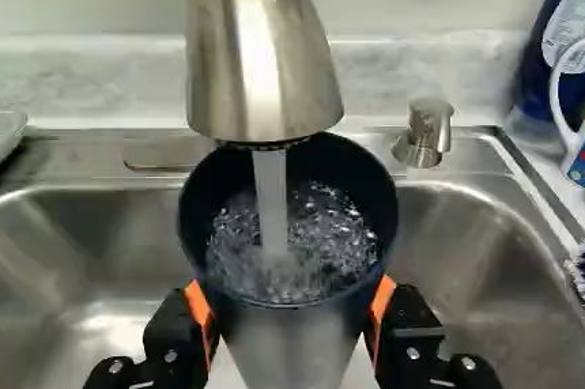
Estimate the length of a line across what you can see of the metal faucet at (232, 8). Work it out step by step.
Real span ≈ 4.1 cm
Endpoints: (188, 8), (314, 8)
Span in pixels = 314 − 188 = 126 px
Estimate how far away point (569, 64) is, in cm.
30.6
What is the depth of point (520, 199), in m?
0.311
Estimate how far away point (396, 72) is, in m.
0.376
